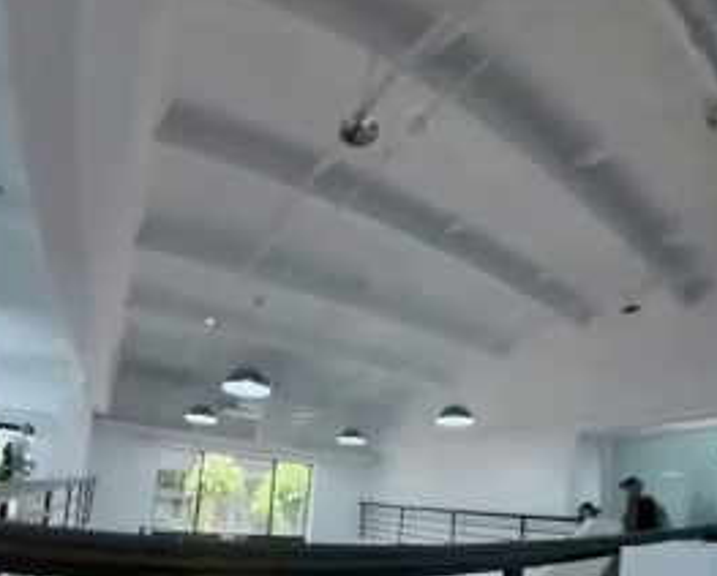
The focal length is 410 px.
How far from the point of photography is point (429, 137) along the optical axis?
3.337m

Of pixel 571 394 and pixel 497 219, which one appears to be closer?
pixel 497 219

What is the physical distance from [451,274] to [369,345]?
6.559ft

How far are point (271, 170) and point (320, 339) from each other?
3.163 metres

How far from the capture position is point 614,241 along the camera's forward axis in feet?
13.535

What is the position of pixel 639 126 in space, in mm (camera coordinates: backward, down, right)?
(-2838, -1281, 2013)

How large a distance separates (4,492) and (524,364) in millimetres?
6228

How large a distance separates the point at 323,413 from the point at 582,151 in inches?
213.04

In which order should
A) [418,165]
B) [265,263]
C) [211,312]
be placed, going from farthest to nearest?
[211,312] > [265,263] > [418,165]

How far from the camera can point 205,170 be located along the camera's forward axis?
142.21 inches

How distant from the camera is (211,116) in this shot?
322.1 cm

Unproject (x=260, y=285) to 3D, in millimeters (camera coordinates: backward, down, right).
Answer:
(-5098, -59, -1193)

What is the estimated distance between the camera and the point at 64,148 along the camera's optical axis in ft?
4.258

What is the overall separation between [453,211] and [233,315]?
10.738 feet

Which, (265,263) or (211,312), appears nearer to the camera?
(265,263)

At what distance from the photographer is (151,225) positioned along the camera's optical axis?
4.297 m

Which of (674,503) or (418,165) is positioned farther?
(674,503)

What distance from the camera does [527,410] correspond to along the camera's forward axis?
568.5cm

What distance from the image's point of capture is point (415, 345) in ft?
20.969

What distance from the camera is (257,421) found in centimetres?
638.1

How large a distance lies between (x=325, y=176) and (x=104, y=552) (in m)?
3.555

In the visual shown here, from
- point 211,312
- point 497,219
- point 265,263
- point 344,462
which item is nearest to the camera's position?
point 497,219

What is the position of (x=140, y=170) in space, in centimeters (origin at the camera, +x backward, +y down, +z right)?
(-334.7, -106.8, -178.7)
